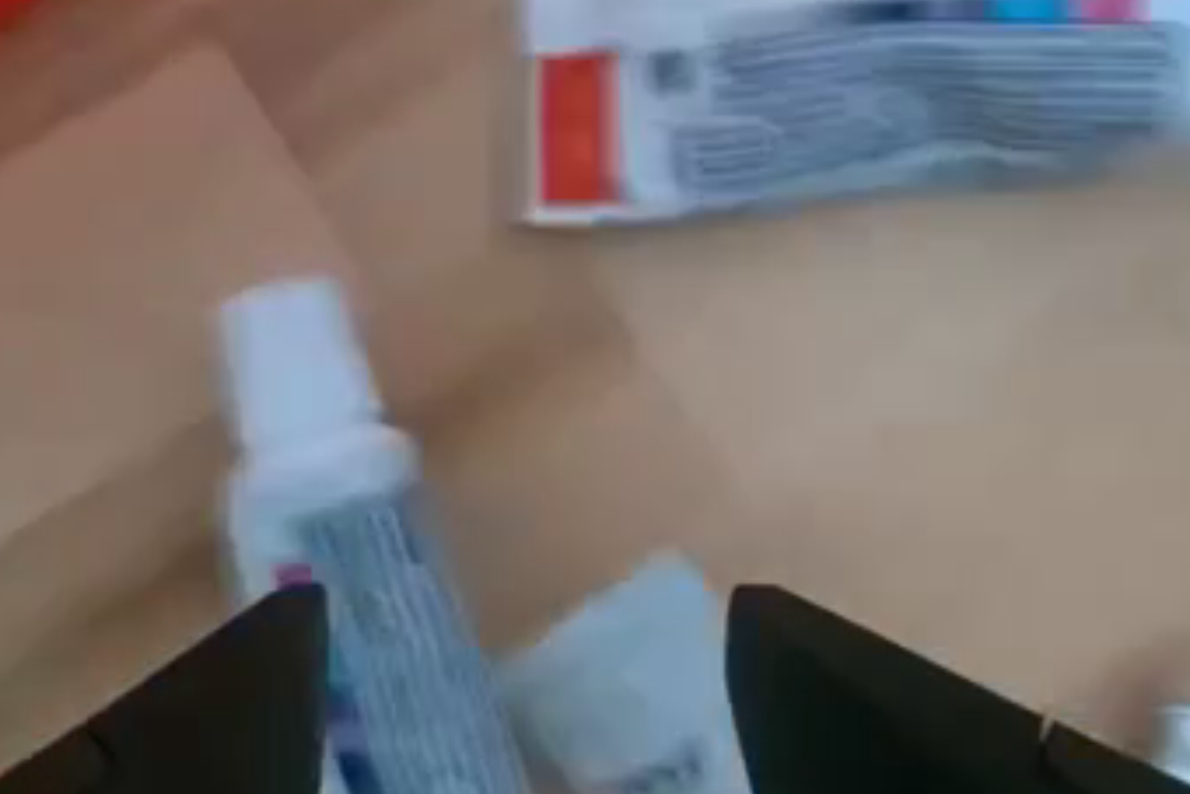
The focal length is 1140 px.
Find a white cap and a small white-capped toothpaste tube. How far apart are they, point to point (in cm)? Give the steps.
White cap: at (295, 365), depth ≈ 13.2 cm
Small white-capped toothpaste tube: at (747, 82), depth ≈ 13.7 cm
Offset across the image ≈ 6.4 cm
Depth offset = 13.7 - 13.2 = 0.5 cm
Distance = √(offset across the image² + depth offset²) = √(6.4² + 0.5²) = 6.4 cm
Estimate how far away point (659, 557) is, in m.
0.149
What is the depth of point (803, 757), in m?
0.089
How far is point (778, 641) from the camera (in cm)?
9.2
